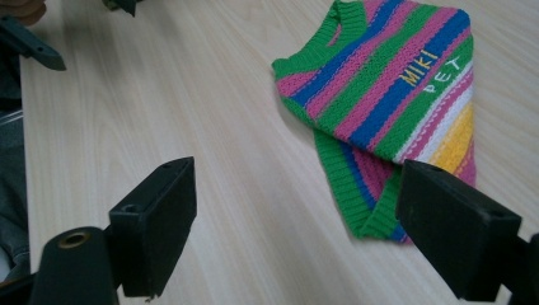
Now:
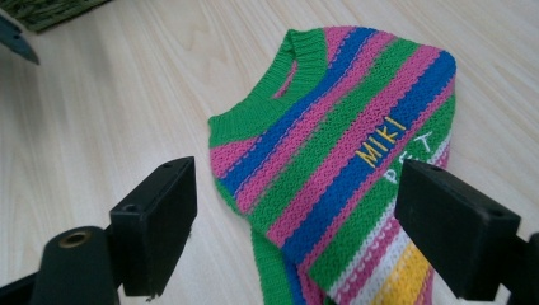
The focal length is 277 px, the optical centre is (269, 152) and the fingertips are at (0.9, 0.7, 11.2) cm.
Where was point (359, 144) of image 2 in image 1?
[401, 70]
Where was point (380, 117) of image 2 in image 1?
[417, 50]
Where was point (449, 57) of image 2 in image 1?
[464, 13]
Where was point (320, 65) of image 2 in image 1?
[362, 25]
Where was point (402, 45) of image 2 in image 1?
[426, 7]
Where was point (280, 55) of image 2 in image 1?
[327, 20]
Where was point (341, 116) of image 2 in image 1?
[386, 50]
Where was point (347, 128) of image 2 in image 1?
[392, 59]
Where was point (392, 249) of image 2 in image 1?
[438, 132]
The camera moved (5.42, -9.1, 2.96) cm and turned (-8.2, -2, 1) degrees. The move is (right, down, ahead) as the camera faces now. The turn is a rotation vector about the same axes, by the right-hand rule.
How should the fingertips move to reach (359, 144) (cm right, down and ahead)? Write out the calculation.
Match in image 1: (401, 70)
Lens distortion: small
Corrected for the turn = (401, 70) rotated by (8.2, 2, -1) degrees = (419, 20)
Parallax in y = 20 − 144 = -124 px
Pixels from centre = 20 − 152 = -132 px
Depth = (focal length × move down − pixels from centre × move ahead) / parallax = (277 × (-9.1) − (-132) × 2.96) / (-124) = (-2520.7 − (-390.72)) / (-124) = -2129.98 / (-124) = 17.2 cm
Right of the camera = (x − centre x) × depth / focal length = (359 − 269) × 17.2 / 277 = 5.6 cm
Down from the camera = (y − centre y) × depth / focal length = (144 − 152) × 17.2 / 277 = -0.5 cm
From the fingertips = (right, down, depth) − fingertips = (5.6, -0.5, 17.2) − (0.9, 0.7, 11.2) = (4.7, -1.2, 6.0) cm
Between the fingers? no
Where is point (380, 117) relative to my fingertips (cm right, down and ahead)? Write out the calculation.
Match in image 1: (417, 50)
Lens distortion: small
Corrected for the turn = (417, 50) rotated by (8.2, 2, -1) degrees = (438, -4)
Parallax in y = -4 − 117 = -121 px
Pixels from centre = -4 − 152 = -156 px
Depth = (focal length × move down − pixels from centre × move ahead) / parallax = (277 × (-9.1) − (-156) × 2.96) / (-121) = (-2520.7 − (-461.76)) / (-121) = -2058.94 / (-121) = 17.0 cm
Right of the camera = (x − centre x) × depth / focal length = (380 − 269) × 17.0 / 277 = 6.8 cm
Down from the camera = (y − centre y) × depth / focal length = (117 − 152) × 17.0 / 277 = -2.1 cm
From the fingertips = (right, down, depth) − fingertips = (6.8, -2.1, 17.0) − (0.9, 0.7, 11.2) = (5.9, -2.8, 5.8) cm
Between the fingers? no
